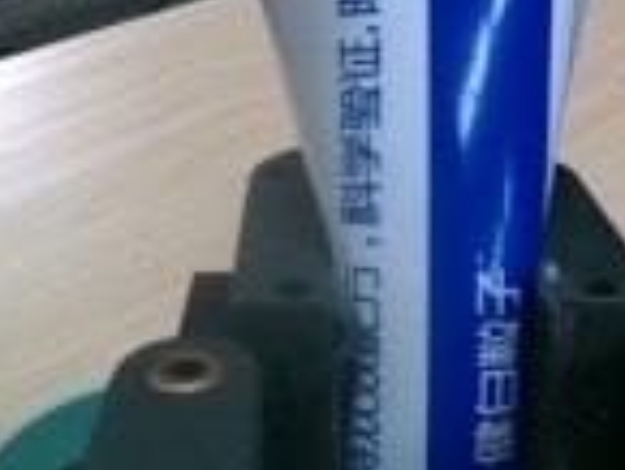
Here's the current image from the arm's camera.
**camera to the spot at x=71, y=372 distance pls
A rough figure will do.**
Roughly 34cm

**is the spot at x=571, y=286 closer than 3.8cm to the camera
Write 1 for yes and 0 for no.**
0

**From where this photo was taken, how far away is the spot at x=558, y=364? A rough figure will do.**
Roughly 8cm

